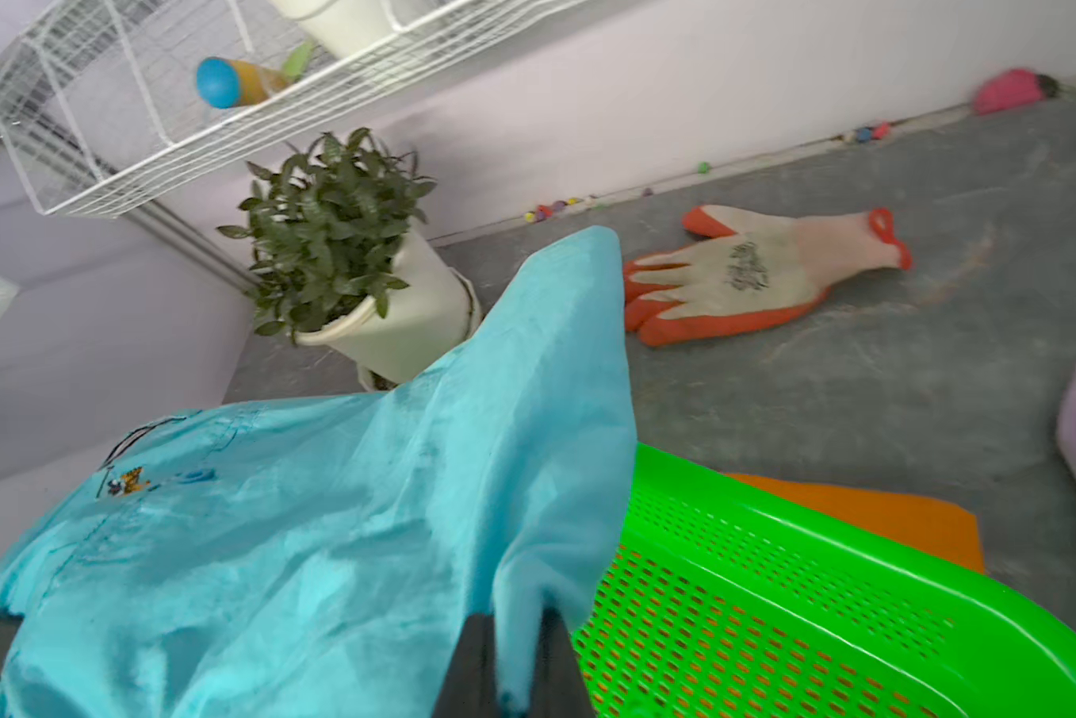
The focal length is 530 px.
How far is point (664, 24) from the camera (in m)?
0.446
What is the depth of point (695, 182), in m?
0.538
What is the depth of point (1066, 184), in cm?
36.9
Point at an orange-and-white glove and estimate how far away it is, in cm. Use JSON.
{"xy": [747, 280], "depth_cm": 43.4}
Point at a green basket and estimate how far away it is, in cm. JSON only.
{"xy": [826, 683], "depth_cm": 29.4}
